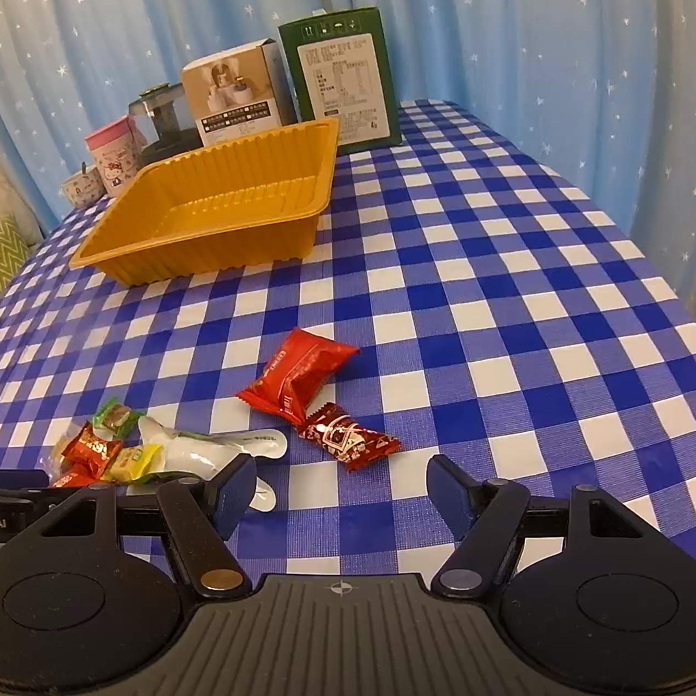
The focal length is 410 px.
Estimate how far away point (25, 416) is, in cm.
29.4
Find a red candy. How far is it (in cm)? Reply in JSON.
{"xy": [294, 374], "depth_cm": 23.1}
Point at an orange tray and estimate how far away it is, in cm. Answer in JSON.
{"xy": [246, 200], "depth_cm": 44.6}
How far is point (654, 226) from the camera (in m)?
0.734
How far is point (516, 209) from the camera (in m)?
0.348
